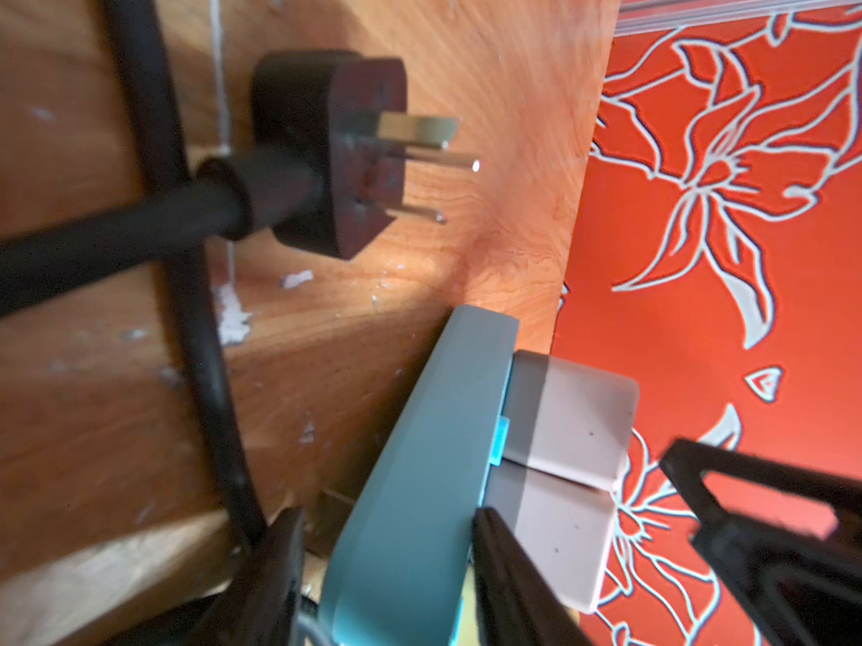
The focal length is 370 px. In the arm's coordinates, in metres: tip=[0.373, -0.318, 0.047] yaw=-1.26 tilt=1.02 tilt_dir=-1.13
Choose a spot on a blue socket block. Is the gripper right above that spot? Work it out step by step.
Blue socket block: pixel (408, 510)
Spot straight below the gripper: (381, 525)
Offset right in the image: about 0.004 m
Offset up in the image: about 0.005 m
Image right, in the arm's axes = (cos(yaw), sin(yaw)) = (cos(-1.26), sin(-1.26)) = (0.306, -0.952)
Image up, in the arm's axes = (-sin(yaw), cos(yaw)) = (0.952, 0.306)
Move = offset right * image right + offset up * image up = 0.004 * (0.306, -0.952) + 0.005 * (0.952, 0.306) = (0.006, -0.002) m
Target = tip + move = (0.373, -0.318) + (0.006, -0.002) = (0.379, -0.320) m
Length of the move = sqrt(0.006^2 + (-0.002)^2) = 0.006 m
Lined up (within 0.02 m)? 0.006 < 0.02, so yes
